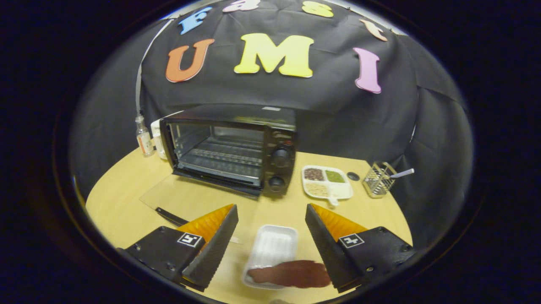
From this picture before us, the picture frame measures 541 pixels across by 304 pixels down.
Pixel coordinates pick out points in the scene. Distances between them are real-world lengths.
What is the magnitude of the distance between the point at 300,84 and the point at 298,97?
7.4 centimetres

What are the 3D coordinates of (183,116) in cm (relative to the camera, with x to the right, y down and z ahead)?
(-22.7, -10.8, 27.0)

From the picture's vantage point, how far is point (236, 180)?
32.3 cm

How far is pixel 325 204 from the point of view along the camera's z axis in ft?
1.035

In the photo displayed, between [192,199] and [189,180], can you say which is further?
[189,180]

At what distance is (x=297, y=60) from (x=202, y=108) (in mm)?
480

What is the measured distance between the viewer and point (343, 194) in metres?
0.329

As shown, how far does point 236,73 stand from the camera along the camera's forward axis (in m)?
0.507

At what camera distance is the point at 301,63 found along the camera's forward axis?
47.5 centimetres

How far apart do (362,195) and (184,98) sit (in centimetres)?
91.9

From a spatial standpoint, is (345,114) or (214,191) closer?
(214,191)

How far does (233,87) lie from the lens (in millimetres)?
537

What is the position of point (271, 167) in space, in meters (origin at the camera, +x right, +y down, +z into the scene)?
(-0.006, 0.031, 0.273)

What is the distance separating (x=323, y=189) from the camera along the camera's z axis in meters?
0.346

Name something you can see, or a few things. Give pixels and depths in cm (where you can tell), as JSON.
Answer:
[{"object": "toaster oven", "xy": [230, 150], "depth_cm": 43.9}, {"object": "white container", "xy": [157, 139]}]

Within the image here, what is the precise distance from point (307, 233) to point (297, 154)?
0.374 metres

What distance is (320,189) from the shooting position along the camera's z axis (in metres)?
0.346

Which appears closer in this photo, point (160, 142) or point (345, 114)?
point (160, 142)
